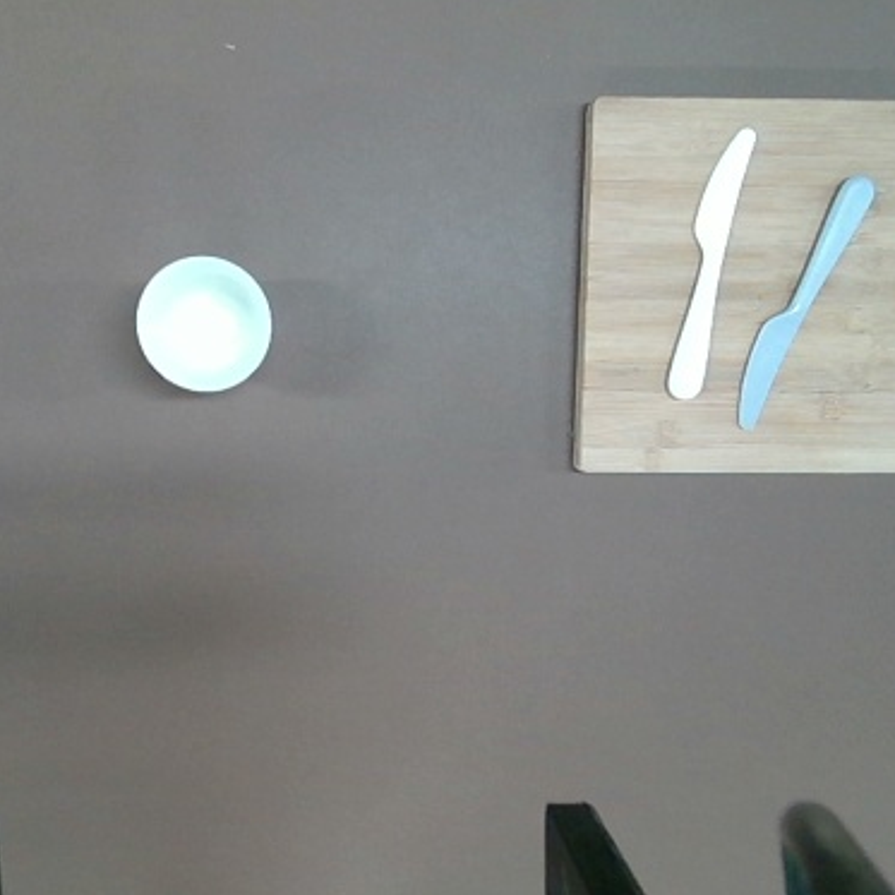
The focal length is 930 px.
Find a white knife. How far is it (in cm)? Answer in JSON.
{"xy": [713, 224], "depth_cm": 58.6}
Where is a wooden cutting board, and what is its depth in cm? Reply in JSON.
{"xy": [867, 399], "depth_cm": 61.0}
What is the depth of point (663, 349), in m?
0.600
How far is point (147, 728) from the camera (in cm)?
64.1
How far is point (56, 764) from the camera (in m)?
0.643
